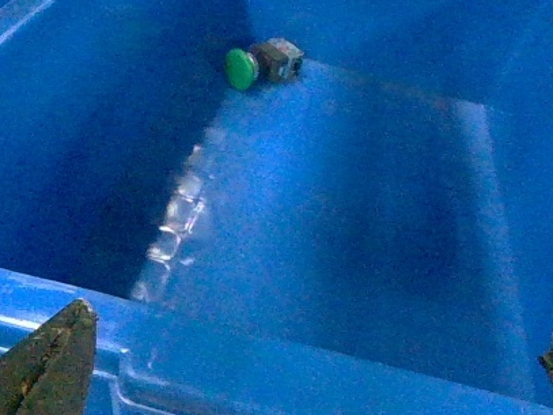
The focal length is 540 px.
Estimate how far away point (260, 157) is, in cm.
46.8
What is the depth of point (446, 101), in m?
0.583
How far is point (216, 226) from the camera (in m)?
0.405
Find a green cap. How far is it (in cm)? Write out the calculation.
Pixel: (242, 70)
Edges: (241, 49), (241, 90)
Size in pixels = 90 - 49 = 41 px
Actual size ≈ 3.9 cm
Depth = focal length × actual size / size in pixels = 540 × 3.9 / 41 = 51.4 cm
